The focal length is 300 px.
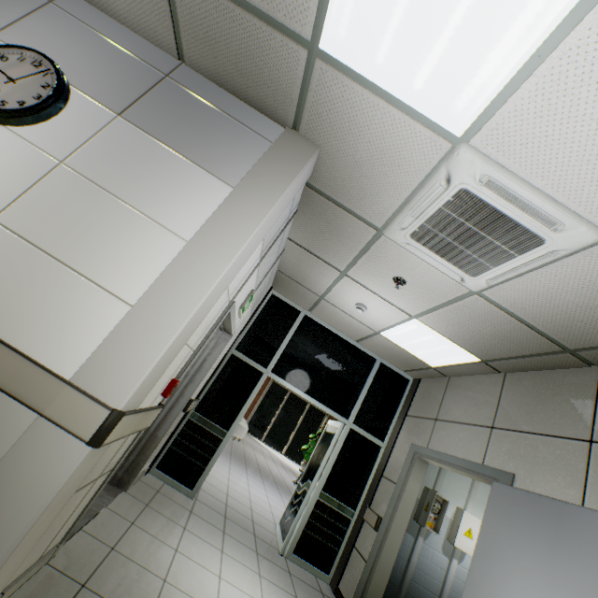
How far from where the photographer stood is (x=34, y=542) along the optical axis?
146 cm

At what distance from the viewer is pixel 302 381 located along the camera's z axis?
501 cm

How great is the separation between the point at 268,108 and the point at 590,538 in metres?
3.52

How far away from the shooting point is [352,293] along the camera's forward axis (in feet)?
12.8

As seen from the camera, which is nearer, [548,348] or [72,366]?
[72,366]

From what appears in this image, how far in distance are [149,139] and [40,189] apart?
715 millimetres

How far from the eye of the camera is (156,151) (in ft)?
6.57

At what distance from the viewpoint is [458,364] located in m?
4.06

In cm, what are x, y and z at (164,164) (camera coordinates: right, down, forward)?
(-89, -89, 199)

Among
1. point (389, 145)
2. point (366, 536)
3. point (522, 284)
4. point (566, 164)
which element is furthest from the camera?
point (366, 536)

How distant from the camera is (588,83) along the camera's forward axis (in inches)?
49.6

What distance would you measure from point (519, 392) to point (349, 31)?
3620 mm

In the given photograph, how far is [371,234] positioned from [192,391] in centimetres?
288

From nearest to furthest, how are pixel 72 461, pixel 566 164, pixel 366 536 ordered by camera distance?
pixel 72 461 < pixel 566 164 < pixel 366 536

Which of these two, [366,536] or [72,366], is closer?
[72,366]

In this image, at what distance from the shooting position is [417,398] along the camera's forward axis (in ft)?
16.3

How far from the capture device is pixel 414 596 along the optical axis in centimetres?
429

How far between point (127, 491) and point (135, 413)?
8.31ft

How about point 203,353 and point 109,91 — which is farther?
point 203,353

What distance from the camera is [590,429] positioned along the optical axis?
7.95ft

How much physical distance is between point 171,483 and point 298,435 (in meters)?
14.1

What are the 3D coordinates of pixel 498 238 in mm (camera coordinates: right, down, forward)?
(1358, -410, 2035)

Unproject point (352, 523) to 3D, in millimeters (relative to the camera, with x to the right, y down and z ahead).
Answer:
(811, 3394, 4516)
